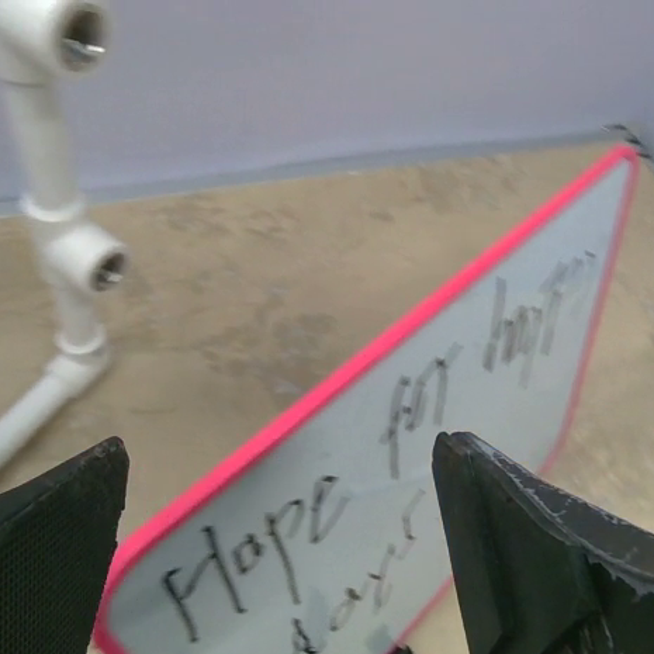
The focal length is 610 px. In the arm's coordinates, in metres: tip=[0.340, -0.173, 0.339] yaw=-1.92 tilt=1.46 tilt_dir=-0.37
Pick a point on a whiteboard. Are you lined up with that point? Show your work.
Whiteboard: at (276, 580)
Spot straight below the gripper: (263, 547)
Gap right in the image ≈ 0.008 m
Gap up in the image ≈ -0.004 m
Image right, in the arm's axes = (cos(yaw), sin(yaw)) = (cos(-1.92), sin(-1.92)) = (-0.342, -0.940)
Image up, in the arm's axes = (-sin(yaw), cos(yaw)) = (0.940, -0.342)
Move = gap right × image right + gap up × image up = 0.008 × (-0.342, -0.940) + (-0.004) × (0.940, -0.342) = (-0.006, -0.006) m
Target = tip + move = (0.340, -0.173) + (-0.006, -0.006) = (0.334, -0.179) m
Length of the move = √((-0.006)² + (-0.006)²) = 0.008 m
Lined up (within 0.02 m)? 0.008 < 0.02, so yes
